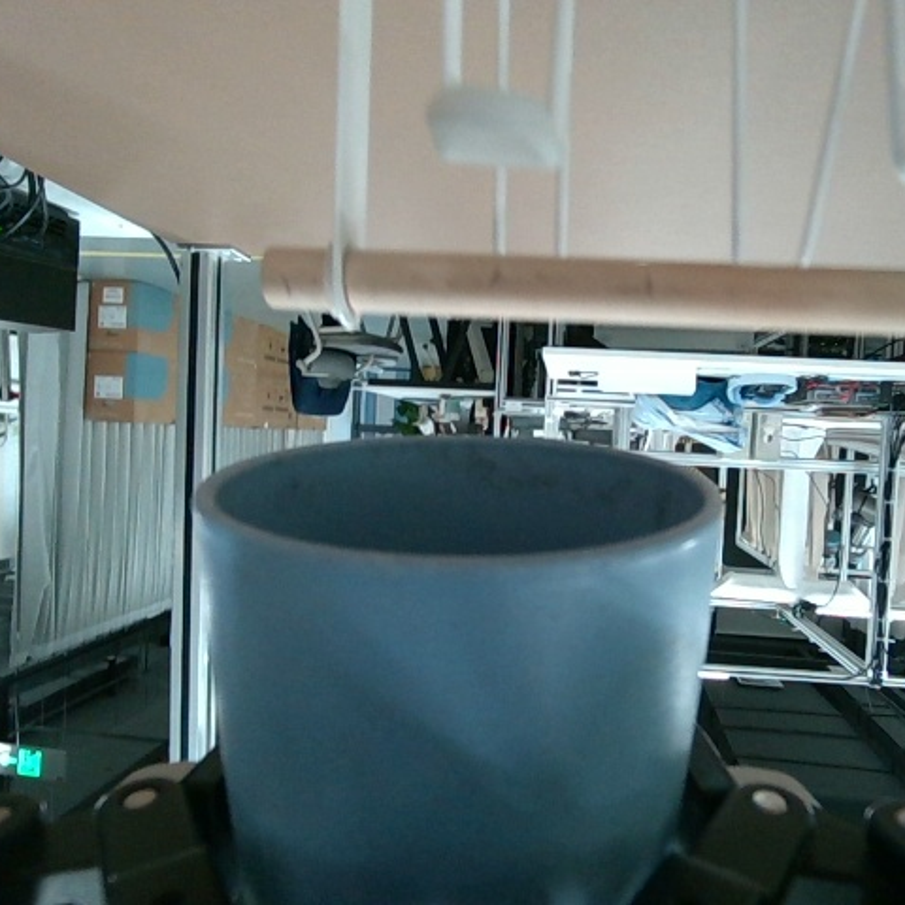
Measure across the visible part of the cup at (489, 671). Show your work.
Real size ≈ 7.6 cm
Edges: (213, 671), (696, 671)
Size in the image = 696 − 213 = 483 px
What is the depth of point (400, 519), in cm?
15.9
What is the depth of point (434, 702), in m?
0.097
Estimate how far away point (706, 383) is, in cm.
206.0
